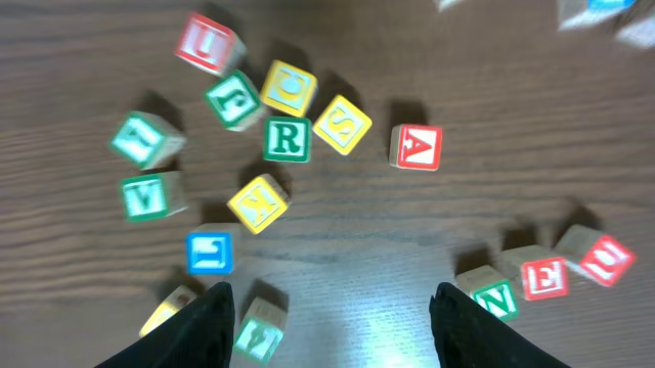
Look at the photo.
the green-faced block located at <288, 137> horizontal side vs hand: left
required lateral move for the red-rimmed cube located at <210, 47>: left
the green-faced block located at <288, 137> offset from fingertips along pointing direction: 5.7 in
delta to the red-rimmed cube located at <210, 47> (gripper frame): left by 3.1 in / up by 2.3 in / forward by 6.5 in
